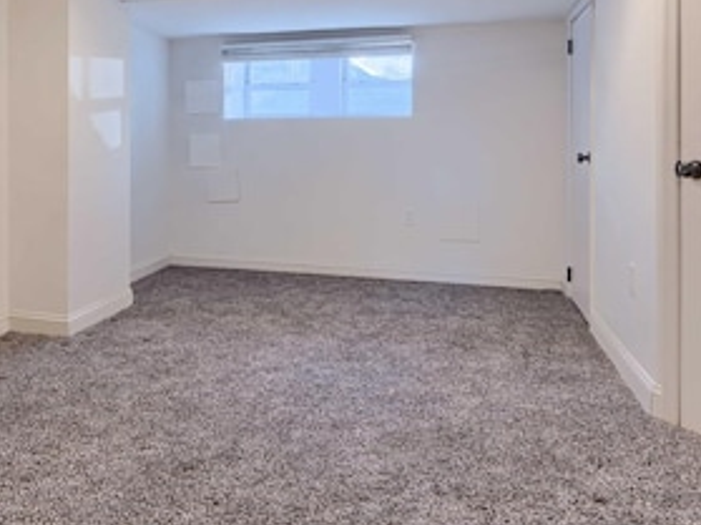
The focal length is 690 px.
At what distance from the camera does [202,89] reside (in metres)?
5.36

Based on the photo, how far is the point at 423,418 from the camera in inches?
111

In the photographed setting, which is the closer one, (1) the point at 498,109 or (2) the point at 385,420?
(2) the point at 385,420

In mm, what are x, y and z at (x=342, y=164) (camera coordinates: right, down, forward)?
(-86, -774, 5366)

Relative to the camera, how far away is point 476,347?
379 centimetres

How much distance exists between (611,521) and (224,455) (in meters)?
1.11

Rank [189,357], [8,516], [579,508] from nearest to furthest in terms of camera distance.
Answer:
1. [8,516]
2. [579,508]
3. [189,357]

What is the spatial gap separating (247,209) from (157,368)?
2563 mm

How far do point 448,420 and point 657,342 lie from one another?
85cm

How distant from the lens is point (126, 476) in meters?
2.14

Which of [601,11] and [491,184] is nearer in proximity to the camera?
[601,11]

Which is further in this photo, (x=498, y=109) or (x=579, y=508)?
(x=498, y=109)

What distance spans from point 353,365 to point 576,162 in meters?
2.21

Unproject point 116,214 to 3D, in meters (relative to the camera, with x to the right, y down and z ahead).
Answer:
(-1.38, -0.28, 3.88)

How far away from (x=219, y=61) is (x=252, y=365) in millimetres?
2954

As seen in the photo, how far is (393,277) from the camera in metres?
5.43

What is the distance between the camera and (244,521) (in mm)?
1973

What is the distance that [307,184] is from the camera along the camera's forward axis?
5.42 m

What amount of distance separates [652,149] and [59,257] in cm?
273

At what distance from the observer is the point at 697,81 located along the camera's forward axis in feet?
8.73

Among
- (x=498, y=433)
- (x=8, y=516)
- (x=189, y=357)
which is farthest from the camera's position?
(x=189, y=357)

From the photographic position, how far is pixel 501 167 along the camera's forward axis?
5.22 m

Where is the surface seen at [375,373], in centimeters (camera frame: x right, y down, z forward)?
(8, 48, 332)
